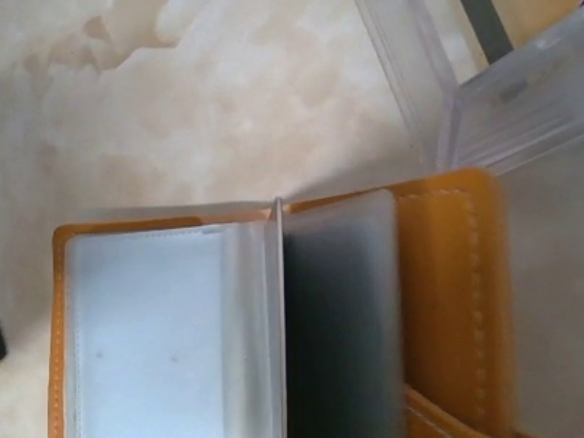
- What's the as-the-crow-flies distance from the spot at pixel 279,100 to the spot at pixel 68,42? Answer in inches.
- 3.8 in
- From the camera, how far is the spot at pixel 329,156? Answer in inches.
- 5.8 in
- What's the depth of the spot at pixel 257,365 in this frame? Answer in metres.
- 0.138 m
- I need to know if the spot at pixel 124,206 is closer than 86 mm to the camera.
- no
